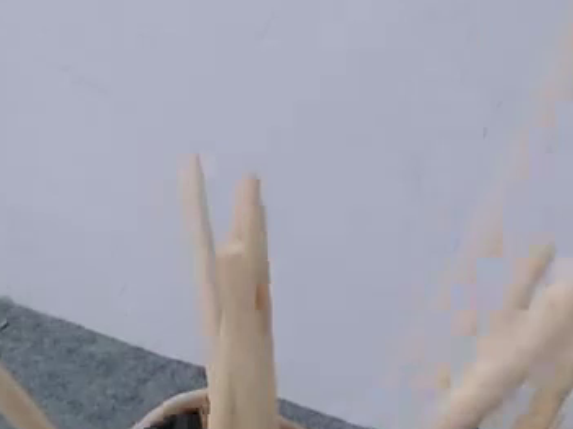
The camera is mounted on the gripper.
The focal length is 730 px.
Measured from the camera, the spot at 88,302 is 46 cm away.
The distance between the lens and the spot at 18,286 is 49 cm.
From the viewpoint of this photo, the spot at 438,367 is 37 cm away.
Of the spot at 325,5 and the spot at 85,199, the camera is farther from the spot at 85,199.
Looking through the camera, the spot at 286,59 is about 33 cm away.
The spot at 131,152 appears at a camera distance of 39 cm.
